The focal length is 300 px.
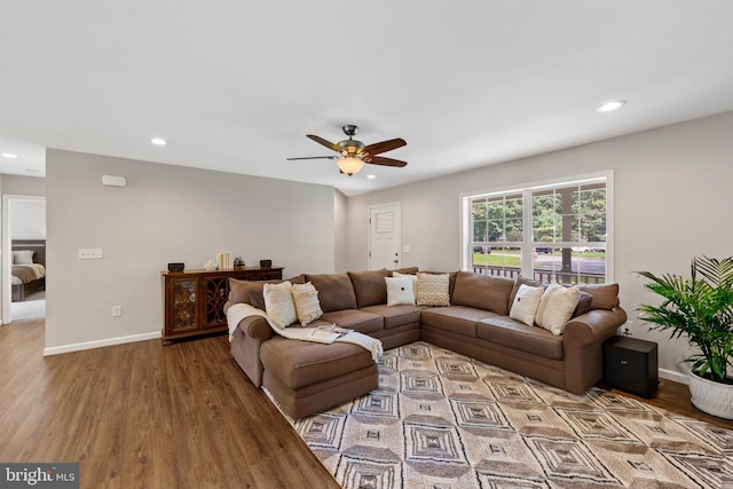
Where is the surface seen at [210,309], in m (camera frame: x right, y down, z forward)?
(-2.21, 0.92, 4.31)

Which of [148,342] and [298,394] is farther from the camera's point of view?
[148,342]

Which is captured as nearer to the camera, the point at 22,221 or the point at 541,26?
the point at 541,26

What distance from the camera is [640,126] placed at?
2.99 m

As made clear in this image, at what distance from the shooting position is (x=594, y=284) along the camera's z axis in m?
3.38

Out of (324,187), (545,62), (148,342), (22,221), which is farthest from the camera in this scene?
(22,221)

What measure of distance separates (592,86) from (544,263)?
2432 millimetres

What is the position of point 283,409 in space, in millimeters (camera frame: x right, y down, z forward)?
(-653, 1297, 2395)

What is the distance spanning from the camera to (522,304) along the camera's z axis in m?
3.32

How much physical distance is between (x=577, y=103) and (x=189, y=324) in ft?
16.4

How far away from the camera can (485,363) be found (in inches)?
131

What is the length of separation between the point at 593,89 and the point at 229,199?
15.5 ft

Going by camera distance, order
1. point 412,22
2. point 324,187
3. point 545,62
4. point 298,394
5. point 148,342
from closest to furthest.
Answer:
point 412,22
point 545,62
point 298,394
point 148,342
point 324,187

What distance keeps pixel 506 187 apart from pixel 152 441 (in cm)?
459

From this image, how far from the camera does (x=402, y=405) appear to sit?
250 cm

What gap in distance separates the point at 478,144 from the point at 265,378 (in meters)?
3.31

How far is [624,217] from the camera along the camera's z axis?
325cm

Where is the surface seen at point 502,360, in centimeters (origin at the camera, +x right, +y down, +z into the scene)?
(141, 121, 317)

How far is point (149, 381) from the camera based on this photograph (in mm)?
2939

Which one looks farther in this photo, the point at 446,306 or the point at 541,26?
the point at 446,306

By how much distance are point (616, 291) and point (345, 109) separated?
10.5 ft

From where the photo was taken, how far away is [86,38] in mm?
1676

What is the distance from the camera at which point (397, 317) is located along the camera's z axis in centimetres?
378
